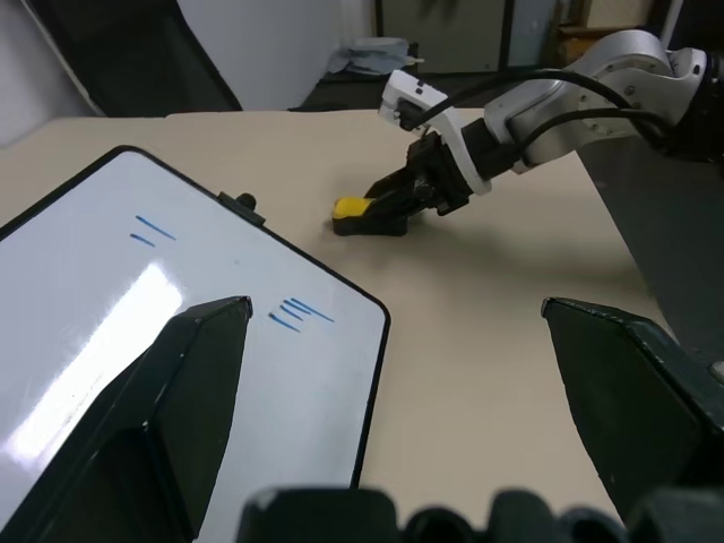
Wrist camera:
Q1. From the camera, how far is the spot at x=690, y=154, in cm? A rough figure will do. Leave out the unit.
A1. 30

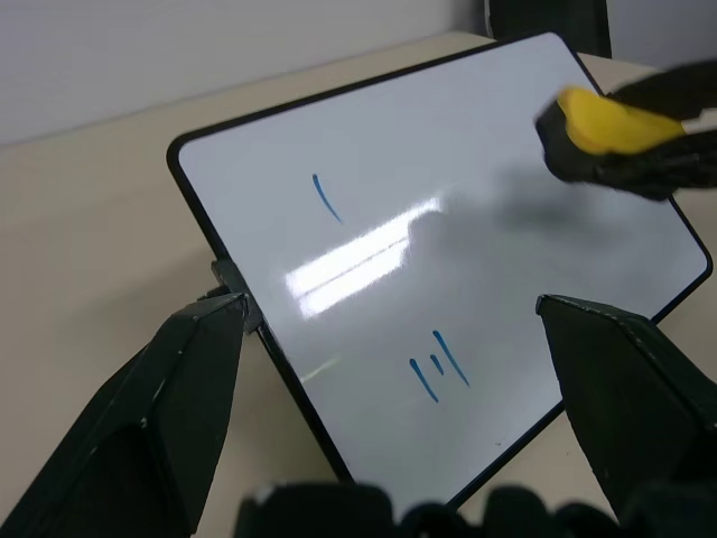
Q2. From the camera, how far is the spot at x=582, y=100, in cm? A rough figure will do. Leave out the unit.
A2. 18

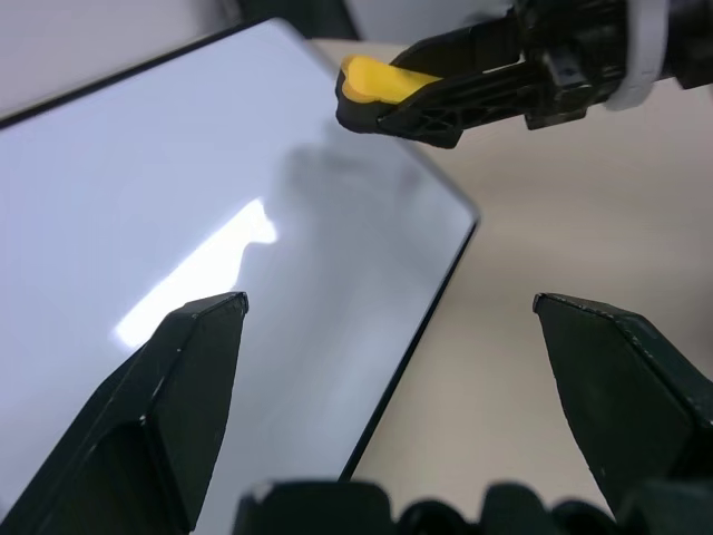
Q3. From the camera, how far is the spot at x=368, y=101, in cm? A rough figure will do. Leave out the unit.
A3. 20

